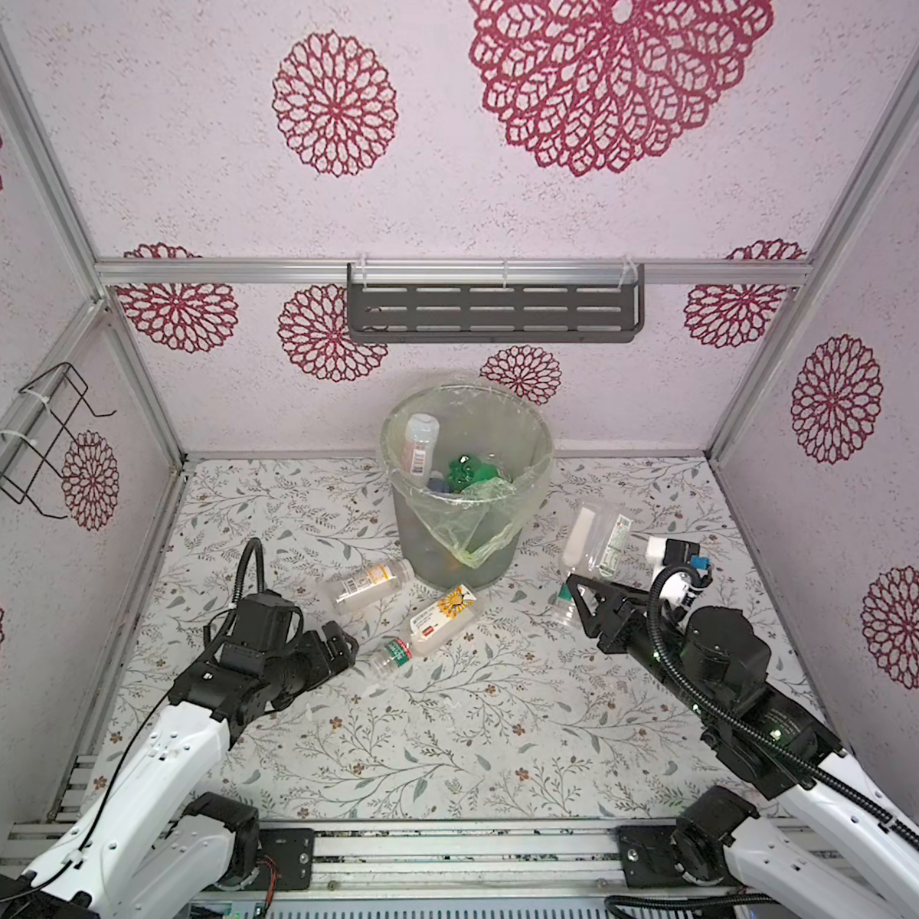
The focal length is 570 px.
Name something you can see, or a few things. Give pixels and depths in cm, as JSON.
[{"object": "white bottle red cap", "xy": [420, 438], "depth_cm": 91.7}, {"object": "green soda bottle yellow cap", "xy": [463, 470], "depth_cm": 88.9}, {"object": "aluminium base rail", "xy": [294, 861], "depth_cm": 74.5}, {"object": "grey mesh waste bin", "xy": [466, 463], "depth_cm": 89.7}, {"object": "translucent green bin liner", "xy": [469, 457], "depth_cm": 90.0}]
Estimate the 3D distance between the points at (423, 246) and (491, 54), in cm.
26.6
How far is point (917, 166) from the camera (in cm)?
77.4
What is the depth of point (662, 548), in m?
0.625
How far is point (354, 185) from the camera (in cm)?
85.8
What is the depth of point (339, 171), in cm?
84.5
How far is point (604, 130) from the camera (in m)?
0.807
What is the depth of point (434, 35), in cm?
72.4
